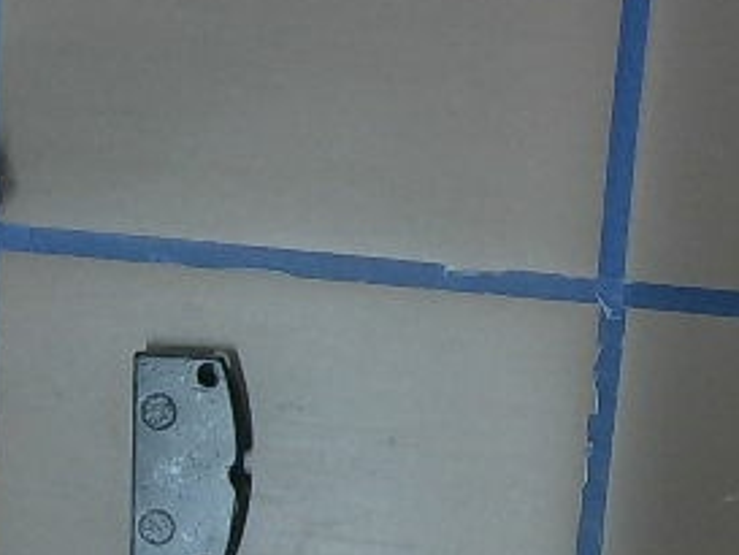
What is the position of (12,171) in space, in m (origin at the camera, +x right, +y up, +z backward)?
(-0.132, 0.039, -0.496)

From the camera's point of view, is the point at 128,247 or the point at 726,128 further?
the point at 128,247

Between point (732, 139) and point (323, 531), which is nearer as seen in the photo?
point (732, 139)

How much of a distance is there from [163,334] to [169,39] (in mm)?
110

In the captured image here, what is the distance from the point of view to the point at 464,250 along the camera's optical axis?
1.535ft

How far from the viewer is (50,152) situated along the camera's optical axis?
1.617ft

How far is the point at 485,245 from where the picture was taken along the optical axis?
466mm

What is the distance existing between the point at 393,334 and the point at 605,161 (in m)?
0.10

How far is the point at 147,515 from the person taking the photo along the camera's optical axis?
0.49 meters

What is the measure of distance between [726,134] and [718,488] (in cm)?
13.2

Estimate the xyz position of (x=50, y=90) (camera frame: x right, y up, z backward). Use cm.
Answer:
(-11.7, 6.9, -49.1)

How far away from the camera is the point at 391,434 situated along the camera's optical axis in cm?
47.8

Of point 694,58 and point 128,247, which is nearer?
point 694,58

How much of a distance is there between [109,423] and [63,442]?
0.02m

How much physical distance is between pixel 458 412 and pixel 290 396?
64 millimetres

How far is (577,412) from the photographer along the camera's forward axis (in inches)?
18.31

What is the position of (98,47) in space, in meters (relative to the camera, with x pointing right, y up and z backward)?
(-0.098, 0.084, -0.486)

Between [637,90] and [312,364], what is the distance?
0.16m

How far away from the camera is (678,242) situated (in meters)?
0.45

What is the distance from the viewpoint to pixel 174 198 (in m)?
0.49

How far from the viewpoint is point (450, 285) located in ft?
1.54
